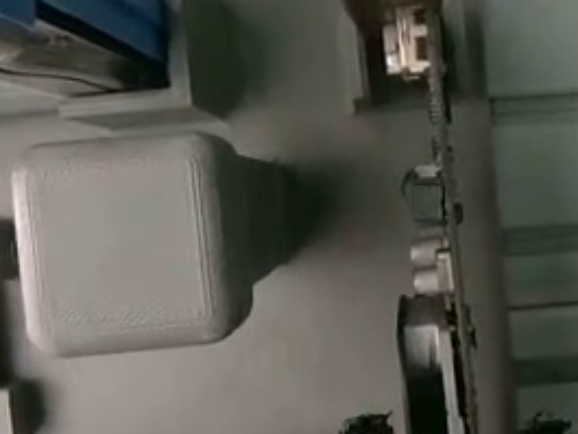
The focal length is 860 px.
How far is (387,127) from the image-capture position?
0.25 metres

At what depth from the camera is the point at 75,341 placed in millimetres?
118

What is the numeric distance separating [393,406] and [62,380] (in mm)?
98

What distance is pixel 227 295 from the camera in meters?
0.12

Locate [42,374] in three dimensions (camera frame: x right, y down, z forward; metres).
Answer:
(-0.071, 0.046, 0.265)

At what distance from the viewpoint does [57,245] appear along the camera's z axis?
118mm

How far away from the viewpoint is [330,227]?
0.835 feet

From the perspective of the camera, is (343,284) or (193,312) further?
(343,284)

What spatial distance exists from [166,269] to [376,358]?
149 mm

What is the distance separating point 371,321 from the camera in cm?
25.4

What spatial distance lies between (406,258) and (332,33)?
0.07 m

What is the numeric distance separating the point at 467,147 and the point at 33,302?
16.0 cm

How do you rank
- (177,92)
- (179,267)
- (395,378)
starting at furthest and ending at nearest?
(395,378) > (177,92) > (179,267)

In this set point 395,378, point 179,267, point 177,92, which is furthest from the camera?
point 395,378

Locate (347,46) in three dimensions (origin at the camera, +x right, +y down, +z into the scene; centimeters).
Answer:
(1.5, -4.3, 21.8)

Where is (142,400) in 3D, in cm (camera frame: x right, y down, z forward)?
(-4.2, 5.4, 26.2)

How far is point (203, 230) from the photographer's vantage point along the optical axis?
0.380 ft

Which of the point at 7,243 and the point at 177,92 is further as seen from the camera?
the point at 7,243

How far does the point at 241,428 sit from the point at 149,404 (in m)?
0.03

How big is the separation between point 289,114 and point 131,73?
0.189 feet

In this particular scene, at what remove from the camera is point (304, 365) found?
25.7 cm

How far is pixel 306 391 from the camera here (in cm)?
25.7
